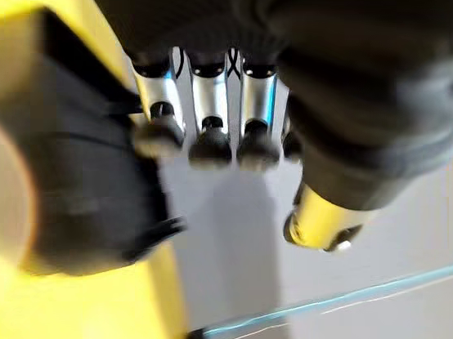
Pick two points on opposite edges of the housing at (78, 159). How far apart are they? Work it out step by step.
Actual size ≈ 14.0 cm
Edge pixels: (35, 10), (110, 269)
Apparent size = √((110 - 35)² + (269 - 10)²) = 270 px
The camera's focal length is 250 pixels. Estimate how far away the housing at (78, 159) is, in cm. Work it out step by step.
Distance from the camera = focal length × actual size / apparent size = 250 × 14.0 / 270 = 13.0 cm
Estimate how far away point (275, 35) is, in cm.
5.4
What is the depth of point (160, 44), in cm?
7.0
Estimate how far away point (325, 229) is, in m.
0.082
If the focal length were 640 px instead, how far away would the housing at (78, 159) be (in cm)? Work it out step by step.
Distance from the camera = focal length × actual size / apparent size = 640 × 14.0 / 270 = 33.2 cm
